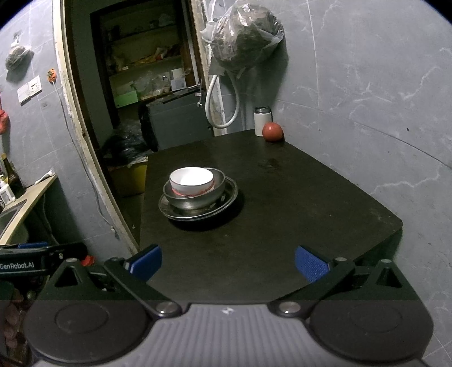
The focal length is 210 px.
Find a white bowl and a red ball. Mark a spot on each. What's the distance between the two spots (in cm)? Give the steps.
White bowl: pixel (189, 181), depth ≈ 39.6 cm
Red ball: pixel (272, 131), depth ≈ 69.3 cm
Offset across the image ≈ 29.2 cm
Depth offset = 69.3 − 39.6 = 29.7 cm
Total distance = √(offset across the image² + depth offset²) = √(29.2² + 29.7²) = 41.7 cm
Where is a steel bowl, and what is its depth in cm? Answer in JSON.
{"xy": [186, 203], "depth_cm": 38.4}
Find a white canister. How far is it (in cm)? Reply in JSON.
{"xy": [262, 113], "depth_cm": 73.7}
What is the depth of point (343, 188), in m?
0.431
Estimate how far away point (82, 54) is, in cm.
131.9
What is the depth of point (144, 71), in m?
1.789
